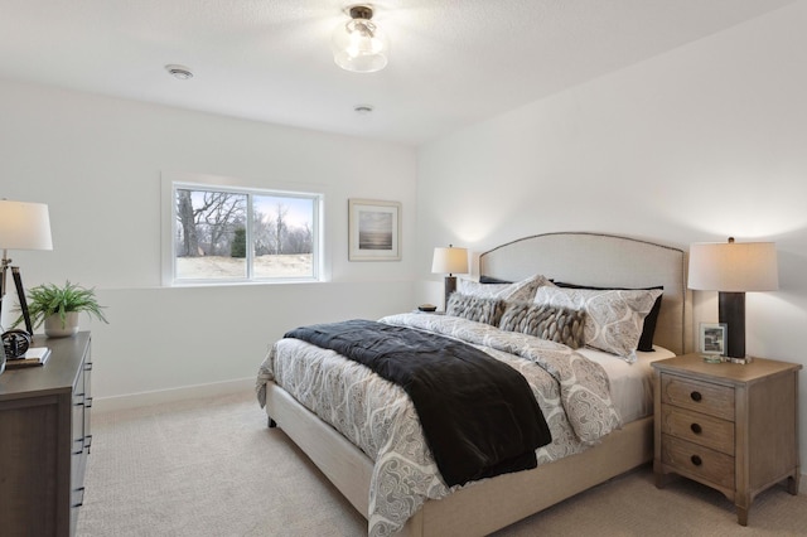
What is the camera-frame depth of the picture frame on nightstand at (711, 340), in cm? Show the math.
Opposite edges: (713, 323), (713, 363)
Actual size across the view ≈ 21.5 cm
Size in the image = 363 - 323 = 40 px
Focal length ≈ 450 px
Distance = focal length × actual size / size in the image = 450 × 21.5 / 40 = 241.9 cm
